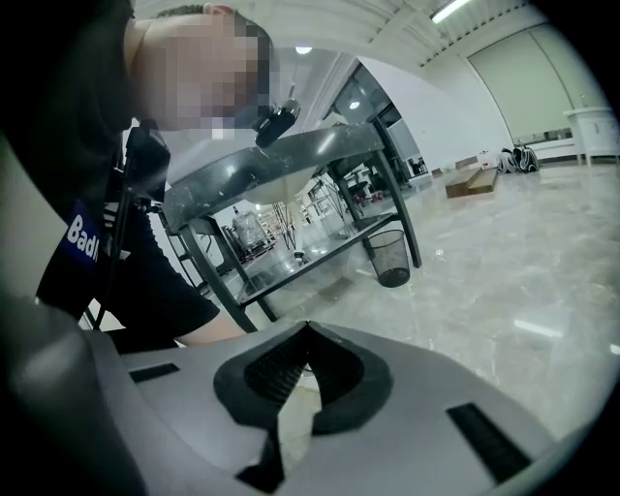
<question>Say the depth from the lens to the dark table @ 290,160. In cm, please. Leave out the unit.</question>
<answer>48.7</answer>
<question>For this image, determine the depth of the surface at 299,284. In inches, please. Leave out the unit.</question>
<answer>41.9</answer>
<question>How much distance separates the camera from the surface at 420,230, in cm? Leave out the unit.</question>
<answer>129.4</answer>
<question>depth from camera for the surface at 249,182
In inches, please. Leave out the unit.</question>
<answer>17.8</answer>
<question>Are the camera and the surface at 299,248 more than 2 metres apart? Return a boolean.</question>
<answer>False</answer>
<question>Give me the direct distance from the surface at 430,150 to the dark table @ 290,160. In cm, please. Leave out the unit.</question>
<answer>569.1</answer>
